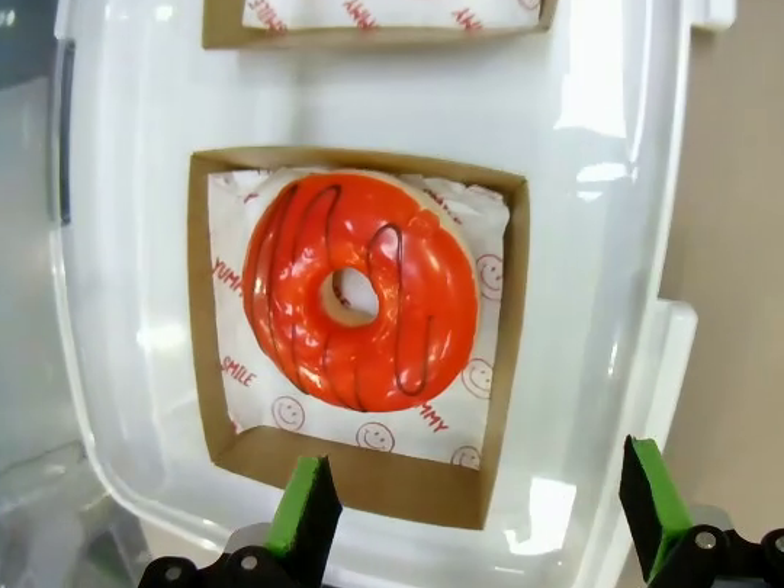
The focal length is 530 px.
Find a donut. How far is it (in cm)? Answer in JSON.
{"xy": [328, 222], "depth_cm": 17.3}
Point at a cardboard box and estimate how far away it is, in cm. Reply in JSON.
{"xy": [376, 482], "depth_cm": 22.2}
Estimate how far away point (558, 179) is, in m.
0.187
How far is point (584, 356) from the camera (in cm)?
20.2
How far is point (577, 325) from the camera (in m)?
0.199
